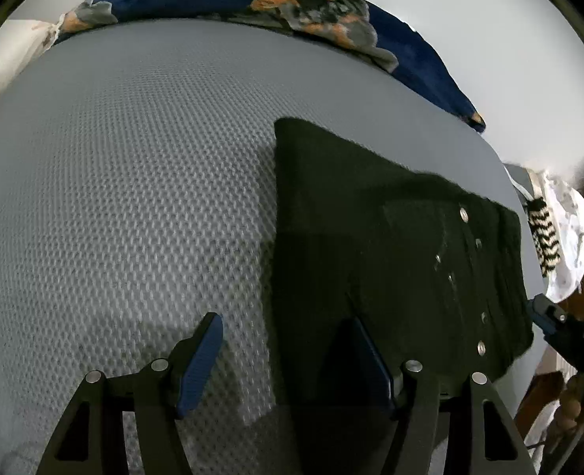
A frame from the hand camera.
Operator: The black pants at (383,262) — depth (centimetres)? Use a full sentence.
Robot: Relative to the camera, the black pants at (383,262) sits at a depth of 13.8 cm.
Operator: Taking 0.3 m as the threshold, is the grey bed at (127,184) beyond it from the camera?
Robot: No
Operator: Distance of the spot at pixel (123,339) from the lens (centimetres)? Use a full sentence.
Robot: The z-distance from the camera to the spot at pixel (123,339) is 10.1 cm.
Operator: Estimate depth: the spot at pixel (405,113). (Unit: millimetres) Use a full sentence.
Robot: The distance between the lens and the spot at pixel (405,113) is 316 mm.
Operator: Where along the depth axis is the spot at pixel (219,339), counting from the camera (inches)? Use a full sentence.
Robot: Measured from the camera, the spot at pixel (219,339) is 4.1 in away.
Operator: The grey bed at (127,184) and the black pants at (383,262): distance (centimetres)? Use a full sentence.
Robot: Measured in 3D, the distance from the grey bed at (127,184) to the black pants at (383,262) is 17.3 cm.
